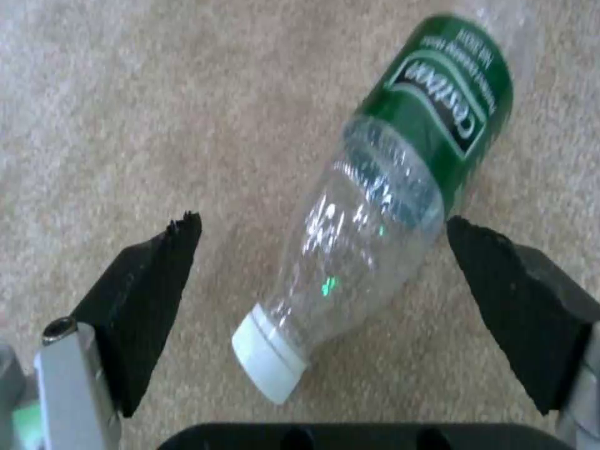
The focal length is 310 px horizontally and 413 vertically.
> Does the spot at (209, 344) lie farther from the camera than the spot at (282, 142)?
no
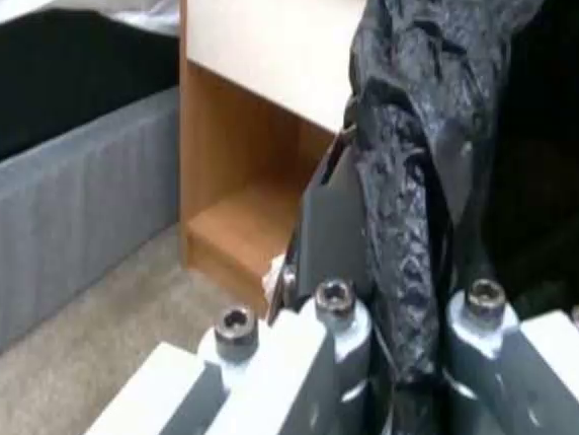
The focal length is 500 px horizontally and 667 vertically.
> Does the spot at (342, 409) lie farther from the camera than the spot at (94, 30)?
no
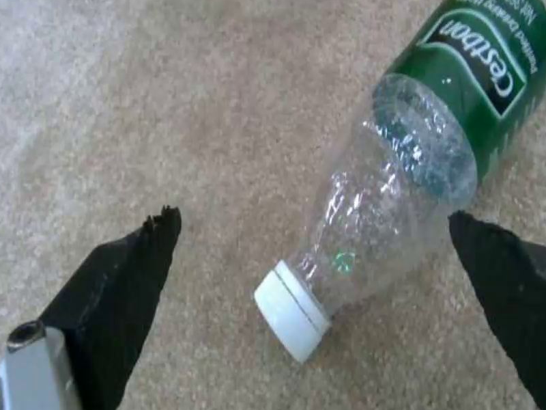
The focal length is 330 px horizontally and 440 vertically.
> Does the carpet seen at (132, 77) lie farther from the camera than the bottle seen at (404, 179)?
yes
